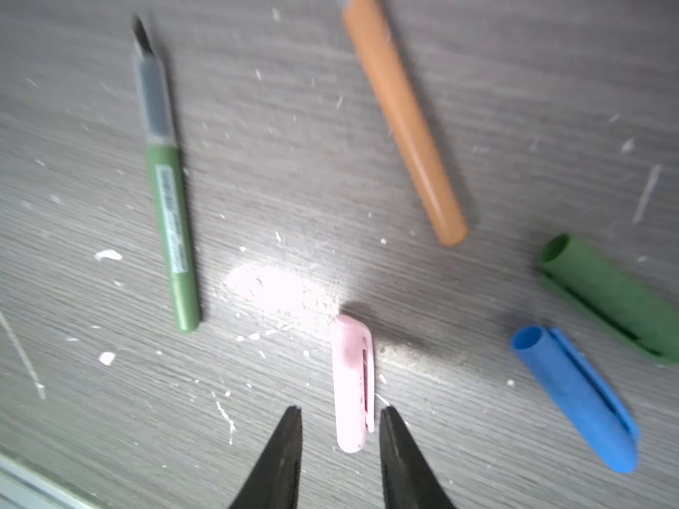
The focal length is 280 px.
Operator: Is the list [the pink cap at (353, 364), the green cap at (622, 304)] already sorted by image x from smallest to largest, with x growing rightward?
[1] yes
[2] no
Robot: 1
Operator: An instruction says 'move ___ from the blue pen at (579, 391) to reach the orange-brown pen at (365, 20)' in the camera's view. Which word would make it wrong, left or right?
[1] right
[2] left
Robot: 1
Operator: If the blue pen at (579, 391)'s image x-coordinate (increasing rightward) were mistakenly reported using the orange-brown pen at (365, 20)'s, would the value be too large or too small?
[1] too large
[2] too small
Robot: 2
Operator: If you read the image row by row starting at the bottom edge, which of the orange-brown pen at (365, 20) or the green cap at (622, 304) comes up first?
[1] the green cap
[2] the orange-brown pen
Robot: 1
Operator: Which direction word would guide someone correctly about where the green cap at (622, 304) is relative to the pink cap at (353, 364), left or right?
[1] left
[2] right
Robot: 2
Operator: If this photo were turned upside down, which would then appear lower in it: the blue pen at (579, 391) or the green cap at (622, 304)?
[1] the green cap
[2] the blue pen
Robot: 1
